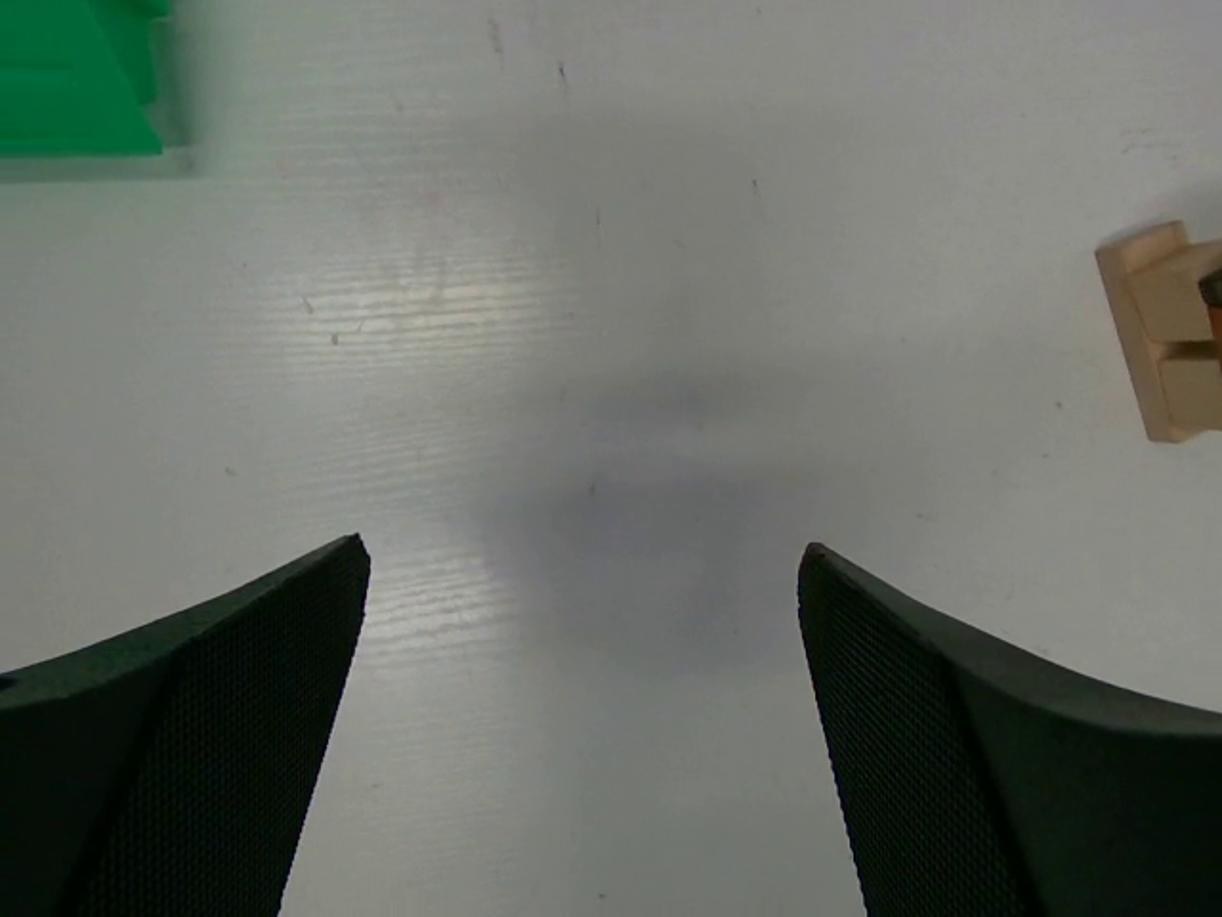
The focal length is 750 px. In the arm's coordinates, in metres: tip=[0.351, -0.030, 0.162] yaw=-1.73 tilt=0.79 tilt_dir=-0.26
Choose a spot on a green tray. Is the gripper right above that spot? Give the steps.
Green tray: pixel (77, 77)
Going straight down, the gripper lands at: (557, 471)
Offset right in the image ≈ -0.148 m
Offset up in the image ≈ 0.126 m
Image right, in the arm's axes = (cos(yaw), sin(yaw)) = (cos(-1.73), sin(-1.73)) = (-0.159, -0.987)
Image up, in the arm's axes = (-sin(yaw), cos(yaw)) = (0.987, -0.159)
Move = offset right × image right + offset up × image up = -0.148 × (-0.159, -0.987) + 0.126 × (0.987, -0.159) = (0.148, 0.126) m
Target = tip + move = (0.351, -0.030) + (0.148, 0.126) = (0.499, 0.096) m
Length of the move = √(0.148² + 0.126²) = 0.194 m
Lined up (within 0.02 m)? 0.194 ≥ 0.02, so no
